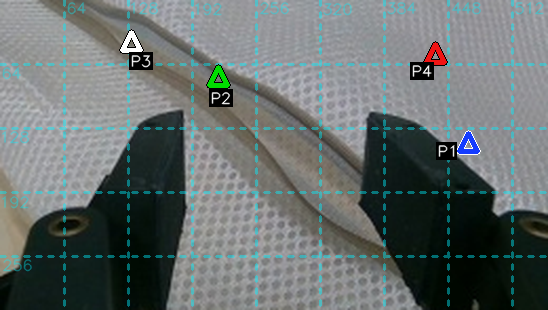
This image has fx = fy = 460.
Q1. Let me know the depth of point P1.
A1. 16.8 centimeters

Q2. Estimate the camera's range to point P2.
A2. 17.2 centimeters

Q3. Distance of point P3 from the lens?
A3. 19.2 centimeters

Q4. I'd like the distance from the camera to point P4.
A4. 19.0 centimeters

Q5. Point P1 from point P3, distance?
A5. 14.0 centimeters

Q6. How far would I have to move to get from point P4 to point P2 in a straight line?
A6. 8.9 centimeters

